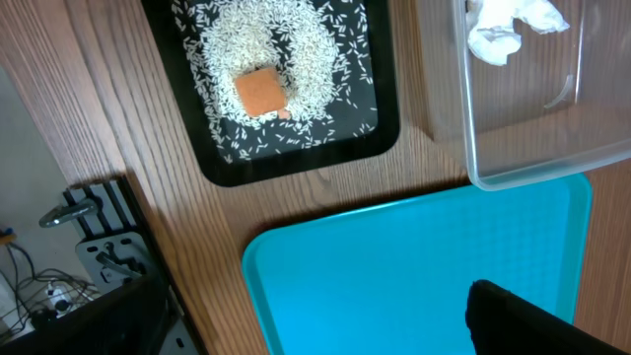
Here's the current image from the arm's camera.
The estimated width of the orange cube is 3.6 cm.
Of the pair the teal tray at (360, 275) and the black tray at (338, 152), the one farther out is the teal tray.
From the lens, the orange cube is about 28.0 cm away.
